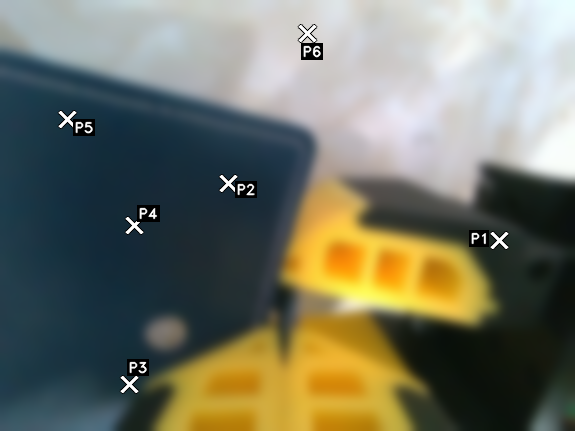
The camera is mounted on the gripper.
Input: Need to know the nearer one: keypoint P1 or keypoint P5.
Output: keypoint P5
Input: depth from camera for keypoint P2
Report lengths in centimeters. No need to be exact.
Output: 7
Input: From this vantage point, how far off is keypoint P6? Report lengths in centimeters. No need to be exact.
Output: 11
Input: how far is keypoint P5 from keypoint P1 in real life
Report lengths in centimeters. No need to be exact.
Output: 9
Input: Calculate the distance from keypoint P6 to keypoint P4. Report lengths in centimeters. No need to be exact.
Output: 8
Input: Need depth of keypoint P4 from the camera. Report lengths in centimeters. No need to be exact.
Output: 7
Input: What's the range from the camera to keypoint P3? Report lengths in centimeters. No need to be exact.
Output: 8
